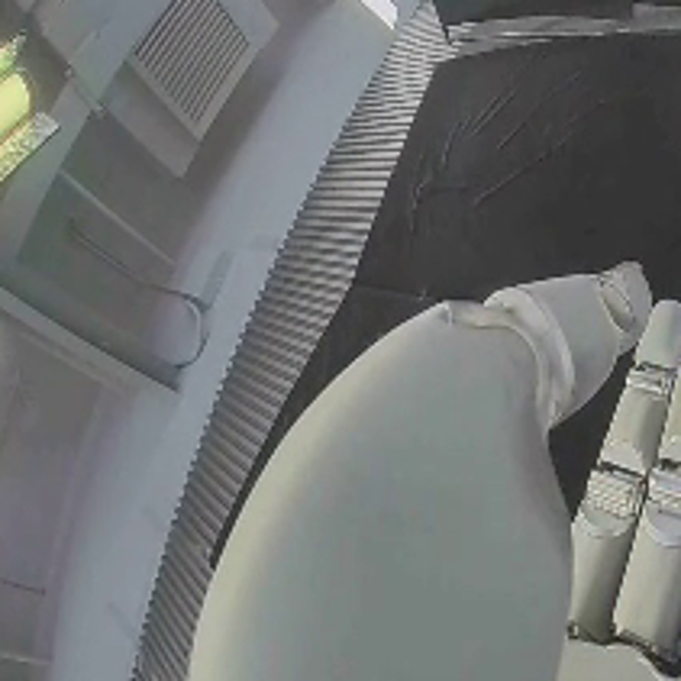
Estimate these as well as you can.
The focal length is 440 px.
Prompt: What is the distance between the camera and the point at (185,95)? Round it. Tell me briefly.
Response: Maybe 6ft.

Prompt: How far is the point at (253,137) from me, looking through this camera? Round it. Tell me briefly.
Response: Estimated at 6ft.

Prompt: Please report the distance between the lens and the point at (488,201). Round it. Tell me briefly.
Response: Roughly 3ft.

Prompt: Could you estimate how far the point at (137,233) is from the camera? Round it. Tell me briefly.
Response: Close to 6ft.

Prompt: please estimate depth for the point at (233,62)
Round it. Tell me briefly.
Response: It's 6ft away.

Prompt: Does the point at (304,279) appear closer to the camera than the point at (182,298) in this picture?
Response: yes

